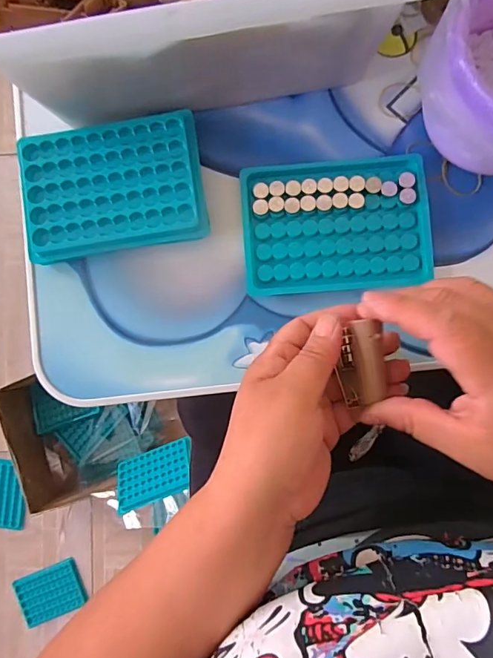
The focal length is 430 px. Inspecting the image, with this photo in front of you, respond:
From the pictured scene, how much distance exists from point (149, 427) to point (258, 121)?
0.61 meters

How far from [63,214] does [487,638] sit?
336mm

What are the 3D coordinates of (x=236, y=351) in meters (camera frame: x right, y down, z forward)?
(-0.007, 0.017, 0.317)

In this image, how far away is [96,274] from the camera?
32.8 centimetres

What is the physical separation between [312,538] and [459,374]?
168 millimetres

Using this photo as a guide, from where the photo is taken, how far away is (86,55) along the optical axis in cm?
25.5

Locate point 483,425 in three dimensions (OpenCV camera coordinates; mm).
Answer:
(114, 46, 208)

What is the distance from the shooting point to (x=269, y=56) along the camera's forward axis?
0.28 meters

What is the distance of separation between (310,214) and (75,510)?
2.537ft

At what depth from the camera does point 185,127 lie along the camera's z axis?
12.22 inches

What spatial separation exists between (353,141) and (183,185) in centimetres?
13.4

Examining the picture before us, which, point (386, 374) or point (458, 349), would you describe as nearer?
point (458, 349)

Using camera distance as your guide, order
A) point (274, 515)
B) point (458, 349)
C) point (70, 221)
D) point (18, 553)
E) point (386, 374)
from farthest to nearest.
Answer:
1. point (18, 553)
2. point (70, 221)
3. point (386, 374)
4. point (274, 515)
5. point (458, 349)

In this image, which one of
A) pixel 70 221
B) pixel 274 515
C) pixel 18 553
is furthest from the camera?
pixel 18 553

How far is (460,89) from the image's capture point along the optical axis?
24.3 cm

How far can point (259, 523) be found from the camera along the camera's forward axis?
0.22 m

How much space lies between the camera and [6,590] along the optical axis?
33.31 inches

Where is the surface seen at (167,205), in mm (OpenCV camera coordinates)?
(-56, -88, 305)

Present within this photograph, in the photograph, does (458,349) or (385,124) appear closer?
(458,349)

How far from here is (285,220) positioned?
1.043 ft

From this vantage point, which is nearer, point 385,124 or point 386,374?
point 386,374

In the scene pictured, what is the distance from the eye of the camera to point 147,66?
0.882 ft

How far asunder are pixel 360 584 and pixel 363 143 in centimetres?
29.2
